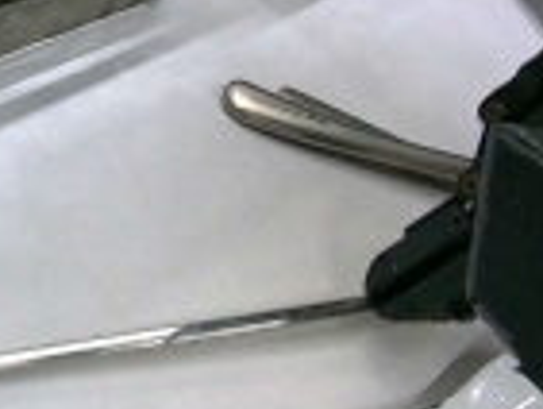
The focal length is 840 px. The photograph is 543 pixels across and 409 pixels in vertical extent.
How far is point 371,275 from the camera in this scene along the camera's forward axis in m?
0.277

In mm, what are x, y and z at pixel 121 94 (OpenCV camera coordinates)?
(-53, -39, 291)

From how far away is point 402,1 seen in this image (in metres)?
0.425

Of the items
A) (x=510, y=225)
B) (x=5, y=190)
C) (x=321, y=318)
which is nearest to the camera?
(x=510, y=225)

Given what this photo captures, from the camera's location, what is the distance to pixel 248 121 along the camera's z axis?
31.2 centimetres

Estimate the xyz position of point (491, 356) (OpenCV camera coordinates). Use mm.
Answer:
(71, 50, 305)

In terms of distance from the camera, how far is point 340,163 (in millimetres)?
328

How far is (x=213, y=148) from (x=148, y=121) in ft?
0.083

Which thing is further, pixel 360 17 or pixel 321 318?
pixel 360 17

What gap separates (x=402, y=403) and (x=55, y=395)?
111mm

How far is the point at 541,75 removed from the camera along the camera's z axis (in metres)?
0.246

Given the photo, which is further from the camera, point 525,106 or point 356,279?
point 356,279

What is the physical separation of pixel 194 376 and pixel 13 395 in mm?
53

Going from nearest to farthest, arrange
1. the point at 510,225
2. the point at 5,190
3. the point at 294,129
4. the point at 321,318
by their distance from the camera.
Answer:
the point at 510,225 < the point at 5,190 < the point at 321,318 < the point at 294,129

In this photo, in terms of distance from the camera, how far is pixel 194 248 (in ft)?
0.876

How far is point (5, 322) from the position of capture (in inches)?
8.61

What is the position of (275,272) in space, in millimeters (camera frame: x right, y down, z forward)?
(0, 21, 278)

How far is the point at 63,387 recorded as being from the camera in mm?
218

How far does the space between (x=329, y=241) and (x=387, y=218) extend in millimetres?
33

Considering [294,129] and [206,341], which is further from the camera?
[294,129]

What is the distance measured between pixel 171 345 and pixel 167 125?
85mm

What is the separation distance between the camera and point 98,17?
303mm

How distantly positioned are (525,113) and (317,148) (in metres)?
0.091
